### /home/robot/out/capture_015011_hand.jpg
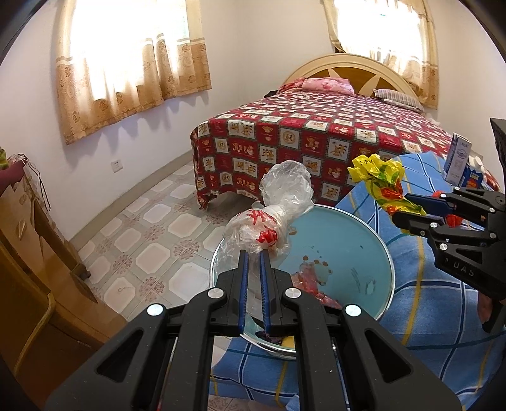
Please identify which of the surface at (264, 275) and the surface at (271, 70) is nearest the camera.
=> the surface at (264, 275)
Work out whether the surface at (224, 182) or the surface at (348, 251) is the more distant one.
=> the surface at (224, 182)
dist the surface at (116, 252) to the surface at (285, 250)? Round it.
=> approximately 50 inches
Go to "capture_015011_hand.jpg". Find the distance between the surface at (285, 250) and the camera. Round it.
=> approximately 5 inches
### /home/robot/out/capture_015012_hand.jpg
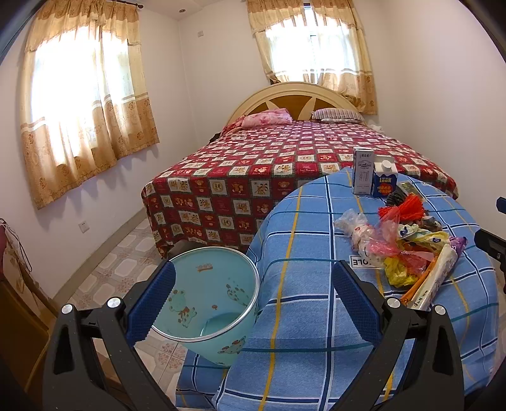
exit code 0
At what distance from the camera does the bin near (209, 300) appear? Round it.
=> approximately 17 inches
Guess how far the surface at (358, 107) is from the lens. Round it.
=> approximately 82 inches
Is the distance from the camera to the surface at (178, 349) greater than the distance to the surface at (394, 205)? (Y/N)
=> Y
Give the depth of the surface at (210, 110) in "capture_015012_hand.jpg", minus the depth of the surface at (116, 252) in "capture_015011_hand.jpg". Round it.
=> 64 inches
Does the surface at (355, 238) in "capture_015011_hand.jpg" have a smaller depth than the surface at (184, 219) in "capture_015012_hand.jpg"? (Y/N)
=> Y
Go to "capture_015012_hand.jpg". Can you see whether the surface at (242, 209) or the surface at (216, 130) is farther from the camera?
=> the surface at (216, 130)
